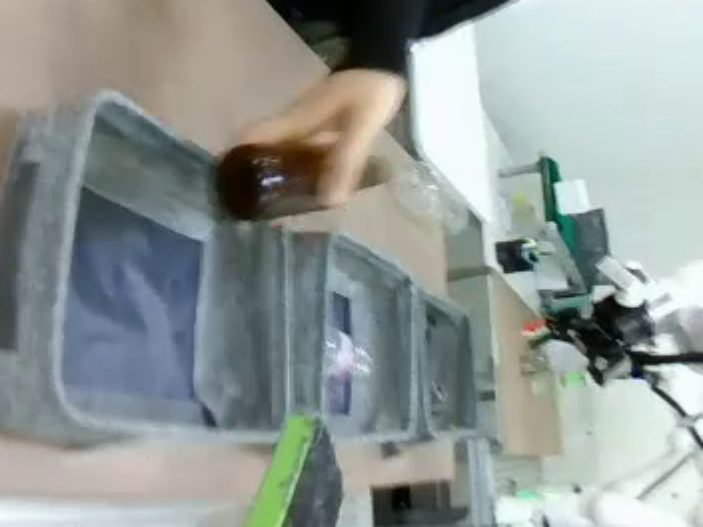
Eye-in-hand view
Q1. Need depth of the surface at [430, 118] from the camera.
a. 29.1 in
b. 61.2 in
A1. b.

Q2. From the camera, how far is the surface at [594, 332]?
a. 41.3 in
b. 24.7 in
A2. a.

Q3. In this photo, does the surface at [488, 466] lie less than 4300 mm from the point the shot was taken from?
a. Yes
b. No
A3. a.

